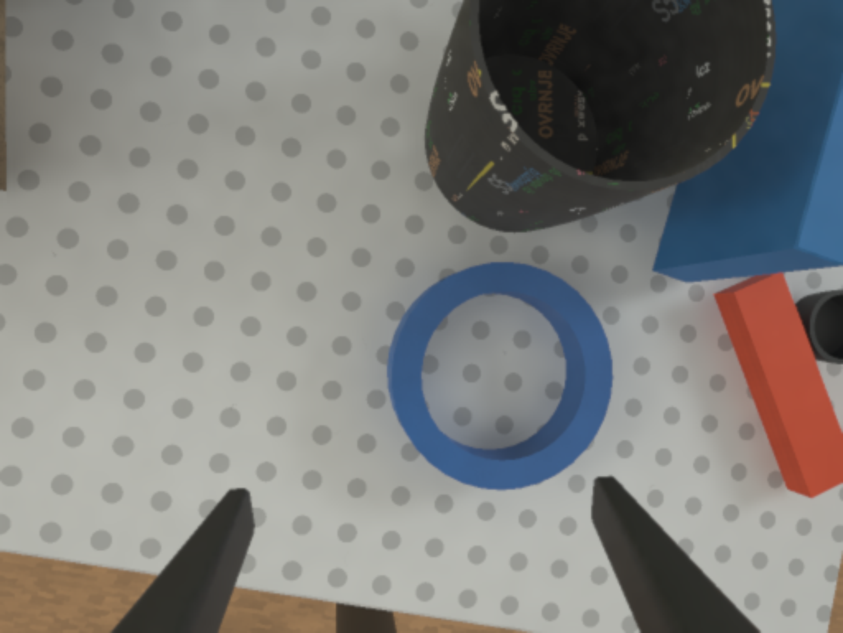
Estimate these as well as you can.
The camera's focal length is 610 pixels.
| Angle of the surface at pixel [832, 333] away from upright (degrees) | 90 |
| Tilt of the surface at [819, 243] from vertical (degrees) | 90 |
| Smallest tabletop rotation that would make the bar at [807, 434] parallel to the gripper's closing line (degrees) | 70 |
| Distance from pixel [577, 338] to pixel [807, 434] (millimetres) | 132 |
